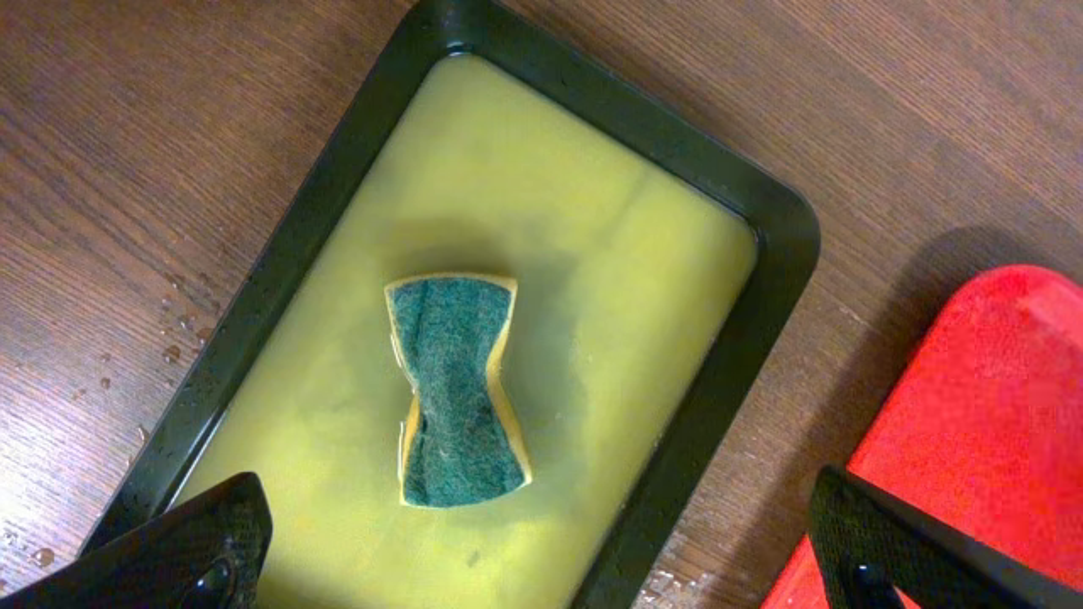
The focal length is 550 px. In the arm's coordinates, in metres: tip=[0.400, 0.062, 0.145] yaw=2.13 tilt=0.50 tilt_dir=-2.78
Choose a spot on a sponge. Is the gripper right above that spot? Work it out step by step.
Sponge: at (452, 393)
Where the gripper would land: (504, 398)
Error right in the picture ≈ -0.020 m
Error up in the picture ≈ 0.003 m
Picture right, in the arm's axes = (cos(yaw), sin(yaw)) = (cos(2.13), sin(2.13)) = (-0.531, 0.848)
Picture up, in the arm's axes = (-sin(yaw), cos(yaw)) = (-0.848, -0.531)
Move = error right · picture right + error up · picture up = -0.020 · (-0.531, 0.848) + 0.003 · (-0.848, -0.531) = (0.008, -0.019) m
Goal = tip + move = (0.400, 0.062) + (0.008, -0.019) = (0.408, 0.043) m
Distance to move = √(0.008² + (-0.019)²) = 0.021 m
Lined up (within 0.02 m)? 0.021 ≥ 0.02, so no
